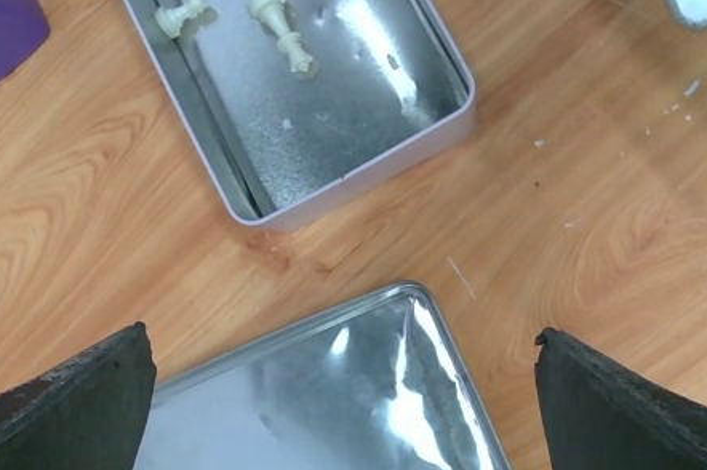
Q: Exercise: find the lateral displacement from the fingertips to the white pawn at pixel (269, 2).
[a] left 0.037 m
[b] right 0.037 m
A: [a] left 0.037 m
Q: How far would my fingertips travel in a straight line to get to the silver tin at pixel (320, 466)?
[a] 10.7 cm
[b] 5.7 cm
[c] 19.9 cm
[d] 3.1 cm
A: [c] 19.9 cm
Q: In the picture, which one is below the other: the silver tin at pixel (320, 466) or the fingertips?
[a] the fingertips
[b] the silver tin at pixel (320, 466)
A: [b] the silver tin at pixel (320, 466)
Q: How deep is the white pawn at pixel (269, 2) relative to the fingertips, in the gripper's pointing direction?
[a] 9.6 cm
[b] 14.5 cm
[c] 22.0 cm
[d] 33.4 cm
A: [c] 22.0 cm
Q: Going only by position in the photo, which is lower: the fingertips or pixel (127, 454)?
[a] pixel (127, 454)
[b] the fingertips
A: [a] pixel (127, 454)
